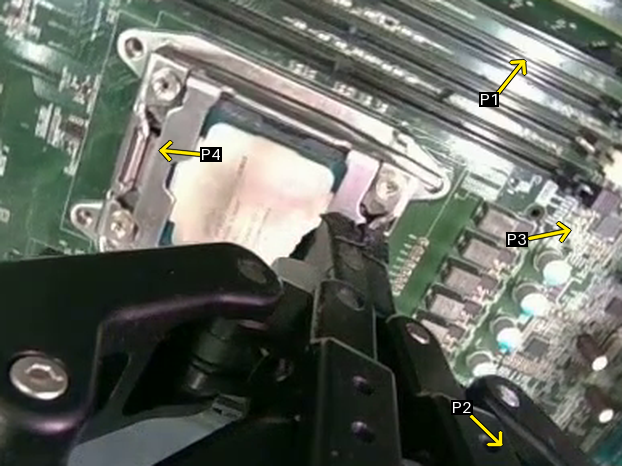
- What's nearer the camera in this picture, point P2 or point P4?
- point P2
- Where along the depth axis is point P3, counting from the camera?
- 19.5 cm
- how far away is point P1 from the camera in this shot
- 17.5 cm
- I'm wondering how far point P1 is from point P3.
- 5.3 cm
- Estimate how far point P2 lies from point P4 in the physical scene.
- 12.9 cm
